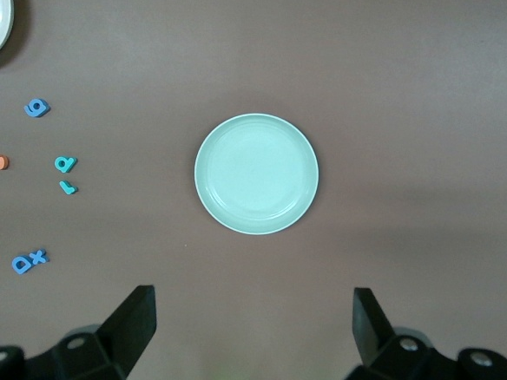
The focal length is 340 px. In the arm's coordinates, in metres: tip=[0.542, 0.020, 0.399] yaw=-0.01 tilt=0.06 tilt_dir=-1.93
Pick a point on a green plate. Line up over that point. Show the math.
Green plate: at (255, 165)
Where the gripper would land: (276, 167)
Error right in the image: about -0.034 m
Error up in the image: about 0.004 m
Image right, in the arm's axes = (cos(yaw), sin(yaw)) = (cos(-0.01), sin(-0.01)) = (1.000, -0.010)
Image up, in the arm's axes = (-sin(yaw), cos(yaw)) = (0.010, 1.000)
Move = error right * image right + error up * image up = -0.034 * (1.000, -0.010) + 0.004 * (0.010, 1.000) = (-0.034, 0.004) m
Goal = tip + move = (0.542, 0.020) + (-0.034, 0.004) = (0.508, 0.024) m
Distance to move = sqrt((-0.034)^2 + 0.004^2) = 0.034 m
Already lined up (within 0.02 m)? 0.034 >= 0.02, so no
